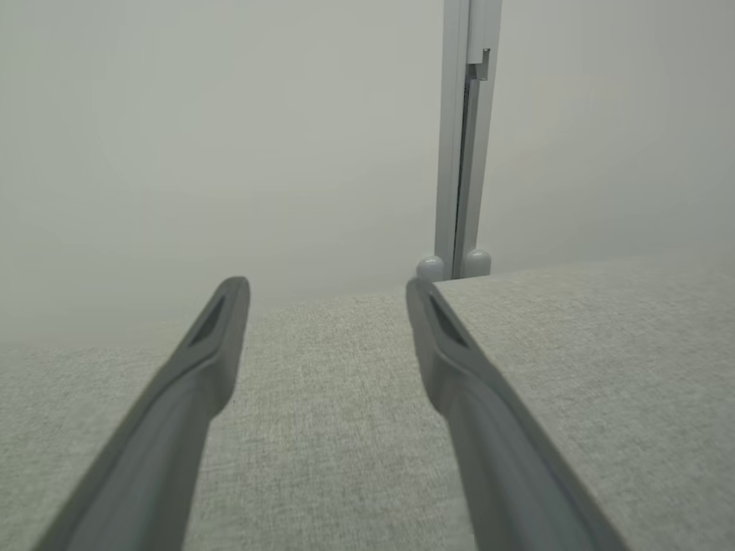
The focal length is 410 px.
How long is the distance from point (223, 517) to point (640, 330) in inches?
8.38

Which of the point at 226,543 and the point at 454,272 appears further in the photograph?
the point at 454,272

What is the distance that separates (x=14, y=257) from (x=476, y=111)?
1.956ft

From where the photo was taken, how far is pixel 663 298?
0.250m

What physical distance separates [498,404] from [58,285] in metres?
0.594

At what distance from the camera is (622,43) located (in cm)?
49.3

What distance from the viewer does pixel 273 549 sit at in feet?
0.409

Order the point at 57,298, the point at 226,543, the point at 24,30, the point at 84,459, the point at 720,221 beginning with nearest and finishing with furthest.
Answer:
the point at 226,543
the point at 84,459
the point at 24,30
the point at 57,298
the point at 720,221

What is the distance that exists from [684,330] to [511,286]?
0.097 meters

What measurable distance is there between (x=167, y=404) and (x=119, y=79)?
0.466 metres

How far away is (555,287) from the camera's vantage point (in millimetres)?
274

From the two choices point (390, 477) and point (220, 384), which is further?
point (390, 477)

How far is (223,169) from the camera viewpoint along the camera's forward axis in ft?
1.535

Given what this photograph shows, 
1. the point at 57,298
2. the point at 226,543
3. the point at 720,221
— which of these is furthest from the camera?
the point at 720,221

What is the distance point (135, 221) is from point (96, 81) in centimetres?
15.8

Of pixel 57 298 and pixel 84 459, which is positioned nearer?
pixel 84 459

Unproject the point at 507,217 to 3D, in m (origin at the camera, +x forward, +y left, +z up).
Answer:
(0.577, -0.193, 0.081)

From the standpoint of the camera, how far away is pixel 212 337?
8.3 centimetres

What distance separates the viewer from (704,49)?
1.695ft

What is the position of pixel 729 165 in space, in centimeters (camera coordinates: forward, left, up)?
(60.6, -52.9, 16.0)

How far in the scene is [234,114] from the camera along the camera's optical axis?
0.443 metres

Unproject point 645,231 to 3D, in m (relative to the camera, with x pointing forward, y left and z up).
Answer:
(0.631, -0.418, 0.067)

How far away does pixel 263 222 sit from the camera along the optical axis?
50.7 centimetres
